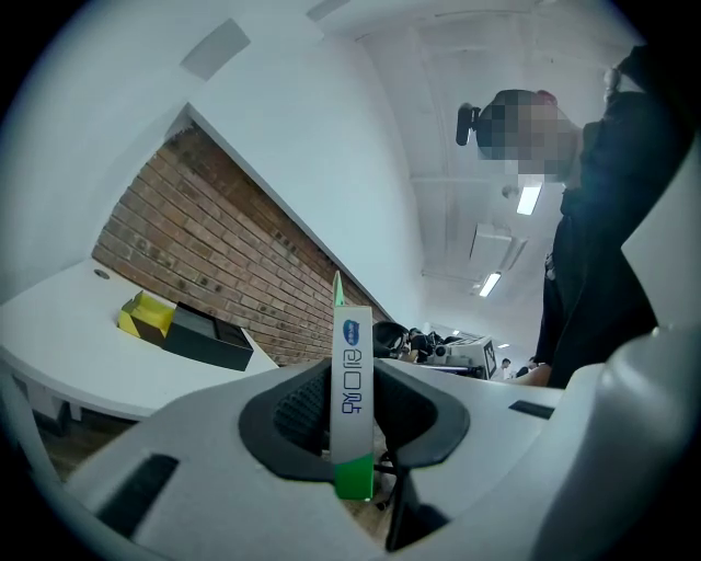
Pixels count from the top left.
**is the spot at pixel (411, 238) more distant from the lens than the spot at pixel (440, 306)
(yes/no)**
No.

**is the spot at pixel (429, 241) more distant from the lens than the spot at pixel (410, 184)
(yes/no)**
Yes.

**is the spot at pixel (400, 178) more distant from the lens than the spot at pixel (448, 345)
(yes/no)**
Yes.

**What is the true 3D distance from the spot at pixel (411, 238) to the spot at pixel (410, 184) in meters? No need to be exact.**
0.8 m.

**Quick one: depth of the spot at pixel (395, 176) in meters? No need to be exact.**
1.7 m.

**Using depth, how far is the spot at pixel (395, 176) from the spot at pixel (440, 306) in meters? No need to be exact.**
4.0 m.

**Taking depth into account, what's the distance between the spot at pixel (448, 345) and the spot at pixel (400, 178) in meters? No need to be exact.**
2.1 m.

